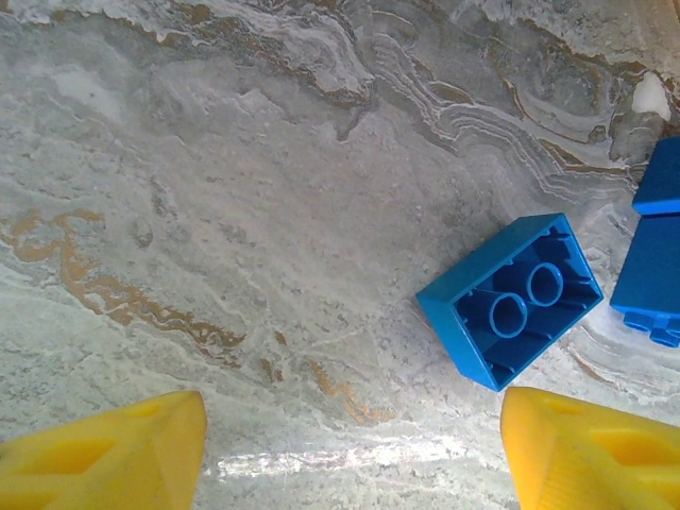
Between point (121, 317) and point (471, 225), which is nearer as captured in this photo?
point (121, 317)

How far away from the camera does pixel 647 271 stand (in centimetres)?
15.3

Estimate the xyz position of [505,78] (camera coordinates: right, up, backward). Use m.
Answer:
(0.056, 0.062, -0.146)

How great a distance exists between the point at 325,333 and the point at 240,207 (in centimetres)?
4.5

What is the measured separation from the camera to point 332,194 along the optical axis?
126mm

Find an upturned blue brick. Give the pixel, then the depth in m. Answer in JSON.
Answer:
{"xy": [510, 303], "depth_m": 0.125}

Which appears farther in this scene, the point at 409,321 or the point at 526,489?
the point at 409,321

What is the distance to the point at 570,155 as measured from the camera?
155mm

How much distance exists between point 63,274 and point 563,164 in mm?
165

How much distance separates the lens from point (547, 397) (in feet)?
0.266

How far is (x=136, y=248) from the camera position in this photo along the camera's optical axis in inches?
4.32

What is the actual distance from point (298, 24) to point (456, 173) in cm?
6.8

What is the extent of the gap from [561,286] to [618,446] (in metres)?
0.065

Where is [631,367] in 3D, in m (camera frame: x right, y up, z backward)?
(0.115, -0.045, -0.166)

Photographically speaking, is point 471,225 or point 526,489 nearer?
point 526,489

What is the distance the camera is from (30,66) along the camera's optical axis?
0.335 feet

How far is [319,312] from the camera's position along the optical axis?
126 millimetres

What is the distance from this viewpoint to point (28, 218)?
102 mm
